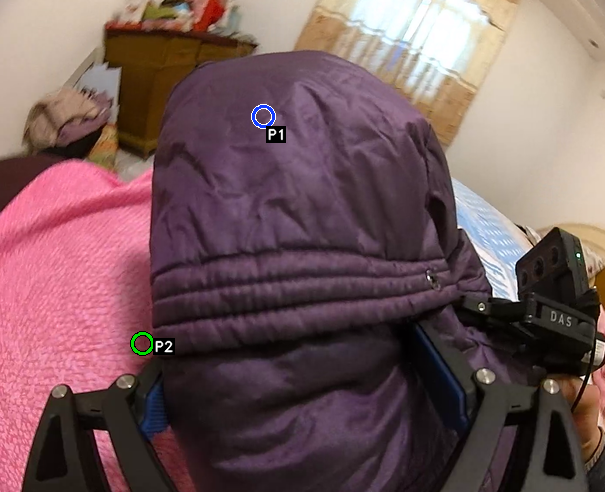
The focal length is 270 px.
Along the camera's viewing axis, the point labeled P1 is 0.091 m out.
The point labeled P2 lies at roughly 0.143 m from the camera.
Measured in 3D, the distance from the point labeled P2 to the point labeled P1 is 0.152 m.
